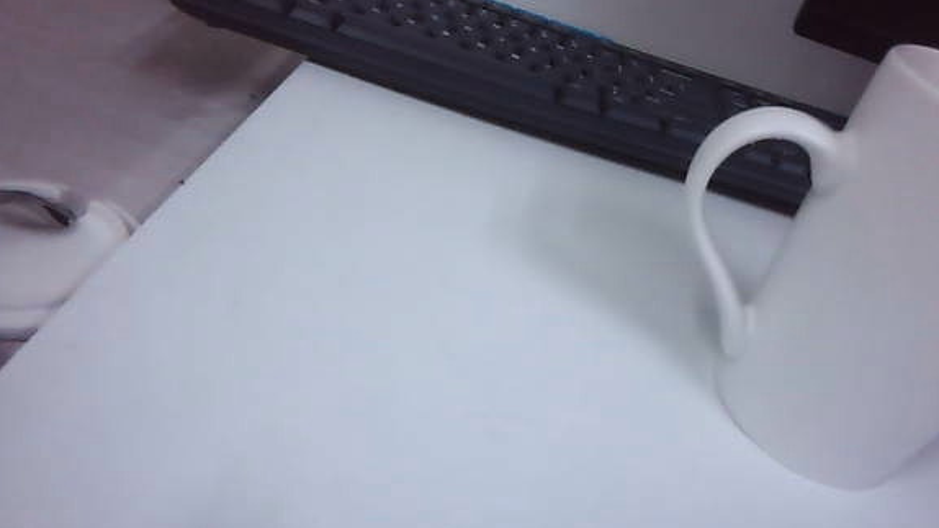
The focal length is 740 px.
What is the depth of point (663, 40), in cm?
57.0
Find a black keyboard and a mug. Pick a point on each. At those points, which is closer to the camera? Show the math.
Black keyboard: at (391, 26), depth ≈ 38.5 cm
Mug: at (879, 326), depth ≈ 21.5 cm
Comparison: 21.5 < 38.5
Closer: mug
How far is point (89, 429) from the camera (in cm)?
18.4
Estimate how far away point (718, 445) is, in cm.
24.9
